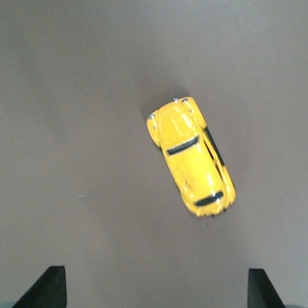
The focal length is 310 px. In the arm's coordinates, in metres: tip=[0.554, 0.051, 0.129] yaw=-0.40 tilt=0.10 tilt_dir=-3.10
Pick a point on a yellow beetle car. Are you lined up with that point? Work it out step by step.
Yellow beetle car: at (191, 156)
Going straight down, the gripper lands at: (180, 201)
Gap right in the image ≈ 0.012 m
Gap up in the image ≈ 0.049 m
Image right, in the arm's axes = (cos(yaw), sin(yaw)) = (cos(-0.40), sin(-0.40)) = (0.921, -0.389)
Image up, in the arm's axes = (-sin(yaw), cos(yaw)) = (0.389, 0.921)
Move = gap right × image right + gap up × image up = 0.012 × (0.921, -0.389) + 0.049 × (0.389, 0.921) = (0.030, 0.040) m
Goal = tip + move = (0.554, 0.051) + (0.030, 0.040) = (0.584, 0.091) m
Distance to move = √(0.030² + 0.040²) = 0.050 m
Lined up (within 0.02 m)? 0.050 ≥ 0.02, so no
